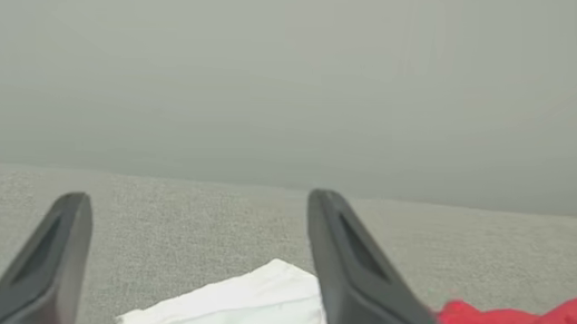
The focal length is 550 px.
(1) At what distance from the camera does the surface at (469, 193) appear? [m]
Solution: 0.735 metres
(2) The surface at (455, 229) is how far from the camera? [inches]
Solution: 18.3 inches
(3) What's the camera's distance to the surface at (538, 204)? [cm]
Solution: 75.3 centimetres
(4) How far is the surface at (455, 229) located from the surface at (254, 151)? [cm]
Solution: 28.1 centimetres
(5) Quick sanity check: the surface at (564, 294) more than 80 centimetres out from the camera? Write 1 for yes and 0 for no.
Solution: 0
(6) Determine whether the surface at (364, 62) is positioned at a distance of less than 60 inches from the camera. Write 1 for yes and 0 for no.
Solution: 1
